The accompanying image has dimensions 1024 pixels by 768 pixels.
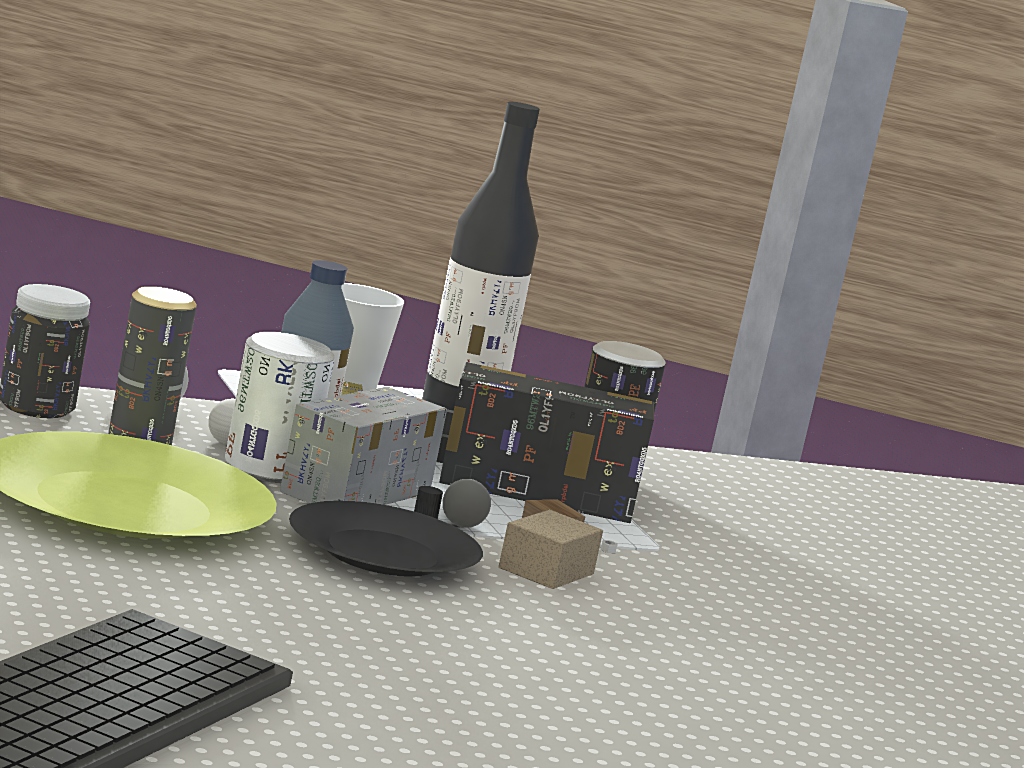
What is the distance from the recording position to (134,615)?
1782 mm

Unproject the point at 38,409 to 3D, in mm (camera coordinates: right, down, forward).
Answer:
(-396, 21, 2215)

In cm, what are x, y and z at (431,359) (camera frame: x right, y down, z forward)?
(-7.5, -2.3, 245.6)

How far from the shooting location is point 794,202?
152.66 inches

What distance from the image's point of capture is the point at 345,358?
2252 mm

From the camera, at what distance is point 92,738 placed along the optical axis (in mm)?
1575

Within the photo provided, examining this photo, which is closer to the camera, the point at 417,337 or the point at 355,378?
the point at 355,378

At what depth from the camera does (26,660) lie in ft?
5.476

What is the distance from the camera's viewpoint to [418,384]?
5084 mm

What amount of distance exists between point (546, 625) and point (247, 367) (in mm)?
360

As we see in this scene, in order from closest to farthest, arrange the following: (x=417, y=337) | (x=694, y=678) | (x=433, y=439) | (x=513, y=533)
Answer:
(x=694, y=678) < (x=513, y=533) < (x=433, y=439) < (x=417, y=337)

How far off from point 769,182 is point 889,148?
26.0 centimetres

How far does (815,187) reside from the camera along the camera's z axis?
385.1 cm

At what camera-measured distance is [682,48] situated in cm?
555.2

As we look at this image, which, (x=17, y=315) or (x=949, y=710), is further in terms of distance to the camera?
(x=17, y=315)

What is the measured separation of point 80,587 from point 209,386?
115.31 inches

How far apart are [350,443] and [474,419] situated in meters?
0.172

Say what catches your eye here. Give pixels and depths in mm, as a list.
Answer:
- box [548,441]: 2254 mm
- jar [45,351]: 2202 mm
